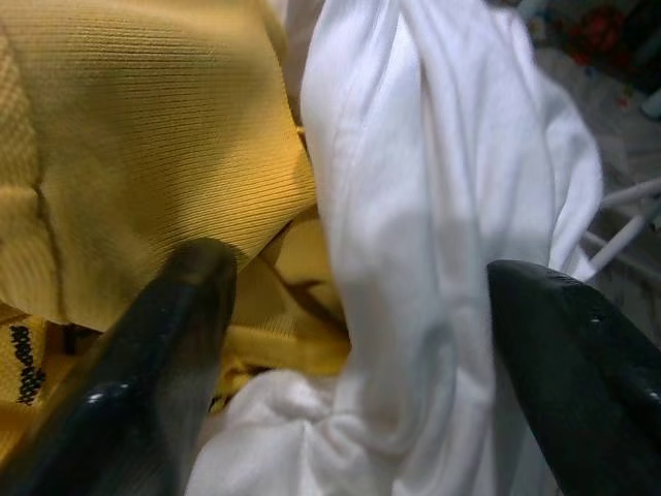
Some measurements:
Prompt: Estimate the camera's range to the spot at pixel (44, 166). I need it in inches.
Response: 3.0in

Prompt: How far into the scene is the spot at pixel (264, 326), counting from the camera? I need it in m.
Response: 0.122m

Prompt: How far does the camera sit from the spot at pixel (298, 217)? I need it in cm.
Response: 12.4cm

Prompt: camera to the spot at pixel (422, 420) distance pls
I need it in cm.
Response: 8.2cm

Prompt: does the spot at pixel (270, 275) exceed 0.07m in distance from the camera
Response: yep

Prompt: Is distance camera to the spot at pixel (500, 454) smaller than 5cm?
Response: nope

